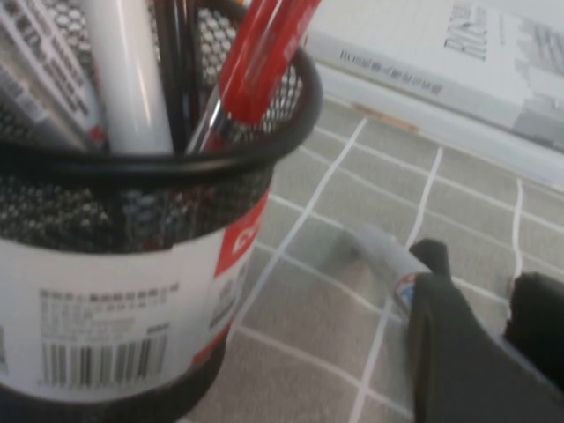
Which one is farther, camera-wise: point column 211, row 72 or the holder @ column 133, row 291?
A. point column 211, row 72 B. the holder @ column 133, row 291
A.
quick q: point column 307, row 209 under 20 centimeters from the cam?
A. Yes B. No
B.
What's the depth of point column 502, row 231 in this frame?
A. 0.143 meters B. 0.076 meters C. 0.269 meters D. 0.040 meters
C.
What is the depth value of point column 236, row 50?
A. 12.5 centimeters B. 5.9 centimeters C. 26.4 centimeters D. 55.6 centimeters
A.
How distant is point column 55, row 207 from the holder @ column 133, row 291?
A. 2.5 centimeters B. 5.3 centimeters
A.
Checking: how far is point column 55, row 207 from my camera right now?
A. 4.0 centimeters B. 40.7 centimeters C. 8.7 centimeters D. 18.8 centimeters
C.
